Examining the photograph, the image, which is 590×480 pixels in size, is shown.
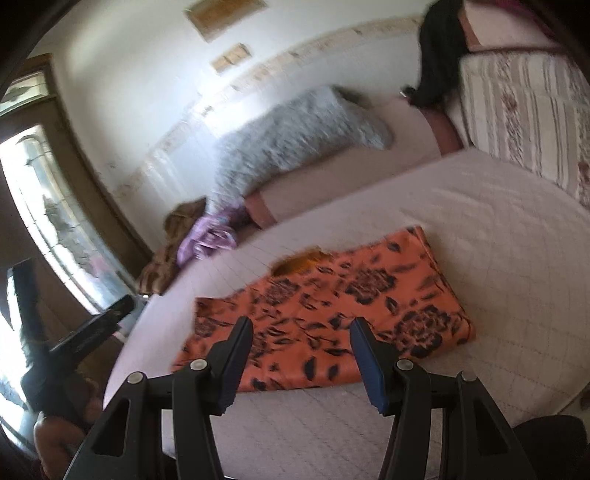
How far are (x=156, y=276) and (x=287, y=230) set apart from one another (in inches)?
23.09

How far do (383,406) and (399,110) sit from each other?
0.750 m

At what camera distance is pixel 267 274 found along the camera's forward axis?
0.494 m

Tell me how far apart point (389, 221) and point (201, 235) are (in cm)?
57.9

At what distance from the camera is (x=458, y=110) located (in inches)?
18.60

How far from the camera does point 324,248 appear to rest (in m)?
0.468

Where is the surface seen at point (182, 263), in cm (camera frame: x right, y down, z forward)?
(-44.0, 1.5, 77.5)

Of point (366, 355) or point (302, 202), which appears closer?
point (366, 355)

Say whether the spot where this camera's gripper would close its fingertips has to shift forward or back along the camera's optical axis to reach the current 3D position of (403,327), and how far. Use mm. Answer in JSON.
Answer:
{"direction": "forward", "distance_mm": 97}

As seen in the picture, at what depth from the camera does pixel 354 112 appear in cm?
51.3

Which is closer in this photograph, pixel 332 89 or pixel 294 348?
pixel 294 348

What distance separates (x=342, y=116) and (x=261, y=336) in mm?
570

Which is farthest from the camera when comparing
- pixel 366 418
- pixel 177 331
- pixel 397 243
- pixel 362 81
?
pixel 362 81

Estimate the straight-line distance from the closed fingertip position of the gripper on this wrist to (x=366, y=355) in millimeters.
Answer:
50

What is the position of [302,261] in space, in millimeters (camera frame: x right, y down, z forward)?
(7, 4, 436)

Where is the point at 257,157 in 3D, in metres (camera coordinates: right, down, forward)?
(-0.123, -0.300, 0.613)

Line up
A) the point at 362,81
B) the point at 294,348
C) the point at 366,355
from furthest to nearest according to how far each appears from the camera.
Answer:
the point at 362,81 → the point at 294,348 → the point at 366,355

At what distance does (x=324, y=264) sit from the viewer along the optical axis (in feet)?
1.309

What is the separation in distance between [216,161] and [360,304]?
0.736m

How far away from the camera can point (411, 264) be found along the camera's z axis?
29.4cm

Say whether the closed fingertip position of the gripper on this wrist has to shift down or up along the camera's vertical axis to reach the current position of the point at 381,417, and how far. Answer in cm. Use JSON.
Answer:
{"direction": "down", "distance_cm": 12.3}

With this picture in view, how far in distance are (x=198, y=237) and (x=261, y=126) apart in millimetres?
445

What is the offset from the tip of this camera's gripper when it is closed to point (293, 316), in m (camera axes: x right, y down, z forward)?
(-0.010, 0.047, 0.196)

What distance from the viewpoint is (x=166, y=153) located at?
36.66 inches

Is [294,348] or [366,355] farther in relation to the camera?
[294,348]

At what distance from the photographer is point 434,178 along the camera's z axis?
47.5 centimetres

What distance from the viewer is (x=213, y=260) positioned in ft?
2.470
